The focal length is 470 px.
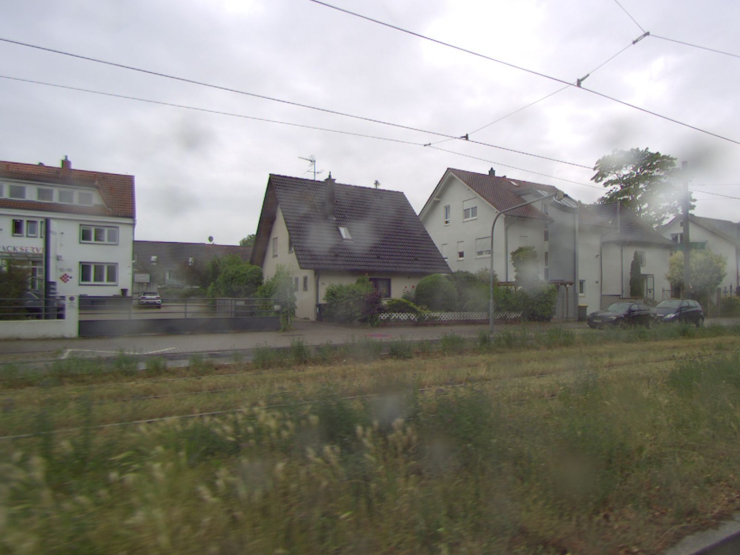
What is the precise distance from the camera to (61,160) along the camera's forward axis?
135 feet

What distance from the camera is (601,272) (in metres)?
43.8

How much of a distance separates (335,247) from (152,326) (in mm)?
11645

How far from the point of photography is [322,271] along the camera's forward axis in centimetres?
2649

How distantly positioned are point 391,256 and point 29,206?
93.9 feet

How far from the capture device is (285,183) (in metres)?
30.7

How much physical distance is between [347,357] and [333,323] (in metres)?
12.2

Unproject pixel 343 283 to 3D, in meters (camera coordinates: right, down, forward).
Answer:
(-1.47, 0.30, 27.00)

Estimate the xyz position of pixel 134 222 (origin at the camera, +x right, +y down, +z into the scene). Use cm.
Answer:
(-1956, -436, 4039)

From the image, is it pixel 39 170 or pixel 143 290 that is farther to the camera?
pixel 143 290

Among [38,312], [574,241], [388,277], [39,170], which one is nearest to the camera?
[38,312]

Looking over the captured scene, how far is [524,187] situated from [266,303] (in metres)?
22.6

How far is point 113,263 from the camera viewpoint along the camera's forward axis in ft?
131

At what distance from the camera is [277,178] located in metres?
30.9

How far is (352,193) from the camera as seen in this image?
108ft

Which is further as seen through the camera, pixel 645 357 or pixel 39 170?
pixel 39 170

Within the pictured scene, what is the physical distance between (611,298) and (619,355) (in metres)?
31.6

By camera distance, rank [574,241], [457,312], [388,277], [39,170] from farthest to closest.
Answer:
1. [39,170]
2. [574,241]
3. [388,277]
4. [457,312]

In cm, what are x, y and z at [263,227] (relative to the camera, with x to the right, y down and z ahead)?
(-745, -335, 3361)

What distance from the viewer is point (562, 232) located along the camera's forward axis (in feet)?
110

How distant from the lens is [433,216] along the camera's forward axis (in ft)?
132

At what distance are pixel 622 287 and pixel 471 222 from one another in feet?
60.3

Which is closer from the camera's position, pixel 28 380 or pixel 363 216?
pixel 28 380
